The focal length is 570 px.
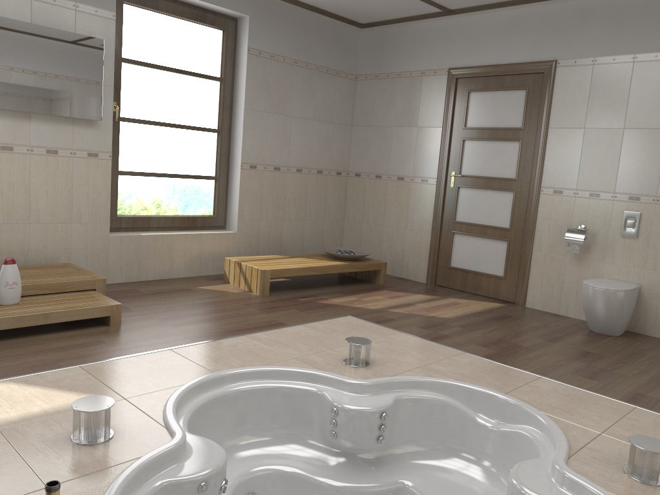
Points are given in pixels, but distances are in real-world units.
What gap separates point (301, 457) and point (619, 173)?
335cm

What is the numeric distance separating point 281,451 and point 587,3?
4.18m

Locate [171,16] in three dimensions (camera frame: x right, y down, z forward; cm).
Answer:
(-137, -199, 492)

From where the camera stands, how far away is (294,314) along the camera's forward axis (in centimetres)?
420

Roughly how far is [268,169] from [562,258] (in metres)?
2.85

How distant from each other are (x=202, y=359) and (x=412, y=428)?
1177mm

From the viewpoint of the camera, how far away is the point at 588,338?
4.17 metres

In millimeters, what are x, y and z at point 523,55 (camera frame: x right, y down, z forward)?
(1696, -1685, 5022)

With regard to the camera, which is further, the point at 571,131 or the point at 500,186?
the point at 500,186

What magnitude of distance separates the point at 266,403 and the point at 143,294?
6.22ft

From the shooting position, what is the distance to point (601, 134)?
15.1ft

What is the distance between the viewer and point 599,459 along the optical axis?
2.31 m

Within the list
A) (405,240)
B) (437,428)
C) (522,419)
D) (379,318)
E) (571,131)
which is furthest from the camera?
(405,240)

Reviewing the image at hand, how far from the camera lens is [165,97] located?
500 cm

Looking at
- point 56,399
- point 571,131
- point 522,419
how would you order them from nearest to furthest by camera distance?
point 56,399 → point 522,419 → point 571,131

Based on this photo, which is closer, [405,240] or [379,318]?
[379,318]

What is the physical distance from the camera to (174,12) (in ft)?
16.1

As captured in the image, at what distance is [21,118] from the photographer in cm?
405

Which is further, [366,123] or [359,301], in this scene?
[366,123]

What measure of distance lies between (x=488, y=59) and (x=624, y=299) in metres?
2.47

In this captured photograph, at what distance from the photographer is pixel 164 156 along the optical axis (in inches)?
200

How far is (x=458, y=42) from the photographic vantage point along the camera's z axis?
5.46 m

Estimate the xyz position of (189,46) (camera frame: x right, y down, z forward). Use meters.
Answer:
(-1.25, -1.79, 5.09)
